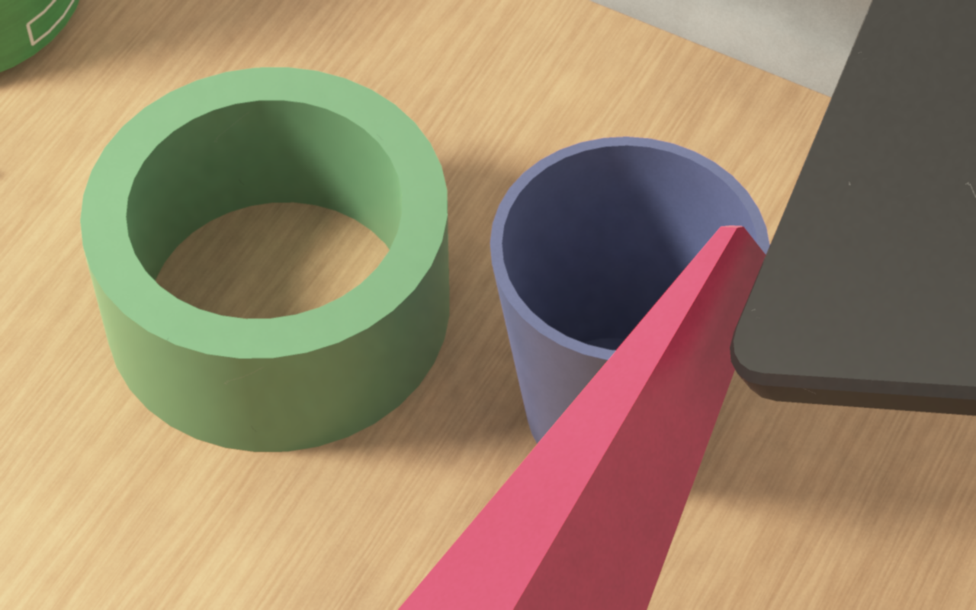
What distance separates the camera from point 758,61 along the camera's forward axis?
0.715 meters

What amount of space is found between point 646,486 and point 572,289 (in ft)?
0.766

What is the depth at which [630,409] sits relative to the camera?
0.353 meters

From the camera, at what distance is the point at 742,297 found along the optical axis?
0.373 metres

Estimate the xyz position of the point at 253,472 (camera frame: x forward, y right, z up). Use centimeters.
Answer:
(58.6, -6.5, -4.7)

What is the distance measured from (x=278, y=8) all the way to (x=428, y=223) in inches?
5.61

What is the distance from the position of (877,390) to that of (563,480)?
0.054 meters

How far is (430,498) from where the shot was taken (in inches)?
22.90

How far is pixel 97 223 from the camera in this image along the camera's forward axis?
0.576 meters

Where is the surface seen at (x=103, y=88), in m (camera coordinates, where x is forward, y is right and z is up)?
(0.666, -0.122, 0.068)

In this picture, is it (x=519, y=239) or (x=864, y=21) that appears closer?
(x=864, y=21)

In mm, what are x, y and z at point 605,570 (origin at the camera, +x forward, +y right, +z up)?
(351, 20, -44)

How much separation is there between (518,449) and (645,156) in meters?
0.094

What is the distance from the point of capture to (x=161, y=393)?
22.87 inches

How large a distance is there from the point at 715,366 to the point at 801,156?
293mm

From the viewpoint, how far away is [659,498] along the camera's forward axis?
1.180 ft

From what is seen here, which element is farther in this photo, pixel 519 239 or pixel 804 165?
pixel 519 239

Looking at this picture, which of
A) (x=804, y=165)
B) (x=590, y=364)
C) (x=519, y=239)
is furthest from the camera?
(x=519, y=239)

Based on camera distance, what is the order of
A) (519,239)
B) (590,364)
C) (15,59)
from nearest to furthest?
1. (590,364)
2. (519,239)
3. (15,59)

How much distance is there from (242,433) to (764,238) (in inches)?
6.13

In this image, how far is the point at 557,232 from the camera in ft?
1.862

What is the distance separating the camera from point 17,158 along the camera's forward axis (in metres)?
0.650
